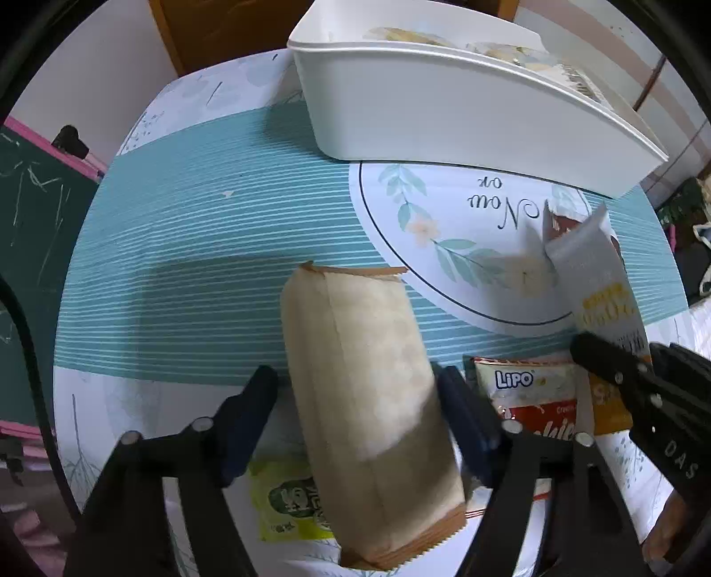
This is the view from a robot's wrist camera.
> Which is at a greater distance from the camera, the point at (178, 318) or the point at (237, 128)?
point at (237, 128)
> Which is at a greater distance from the camera, the point at (275, 180) or the point at (291, 92)?
point at (291, 92)
> Which is at a greater distance from the camera, the point at (379, 472) or the point at (227, 231)?
point at (227, 231)
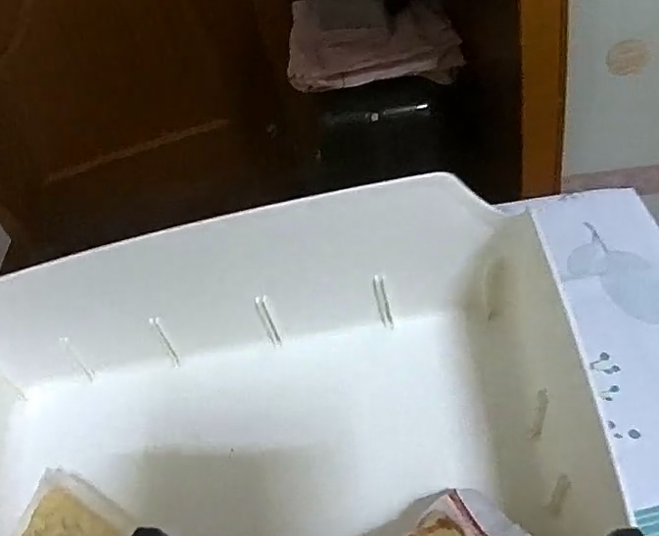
> Which is at a greater distance from the camera, the point at (113, 13) or the point at (519, 36)?
point at (113, 13)
> Which is at a greater distance from the camera, the point at (261, 117) or the point at (259, 2)?
point at (261, 117)
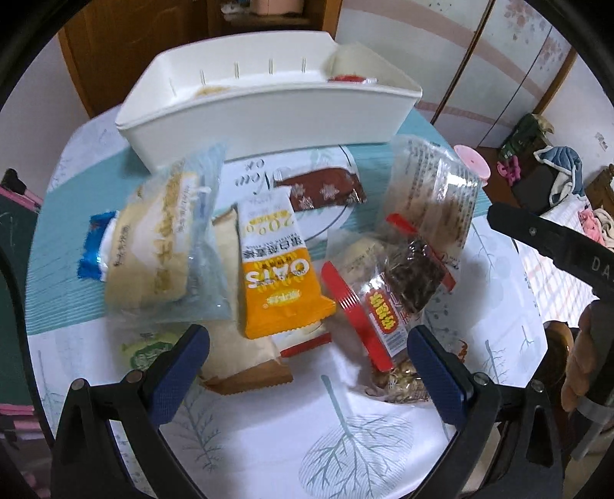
> Which is at a greater distance from the camera, the point at (169, 298) or the point at (311, 253)?
point at (311, 253)
> Which is at a greater distance from the camera, the point at (114, 361) or the point at (246, 157)?
point at (246, 157)
